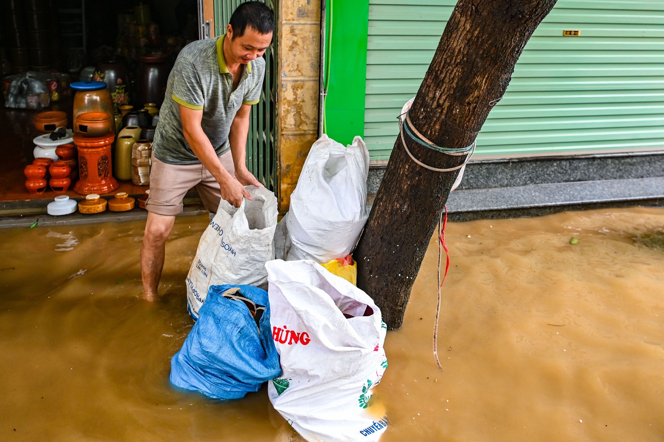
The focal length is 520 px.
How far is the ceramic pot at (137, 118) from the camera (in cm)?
526.6
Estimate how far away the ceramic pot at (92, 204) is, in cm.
434.4
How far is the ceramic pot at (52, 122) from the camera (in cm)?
523.4
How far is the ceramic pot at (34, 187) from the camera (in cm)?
455.5
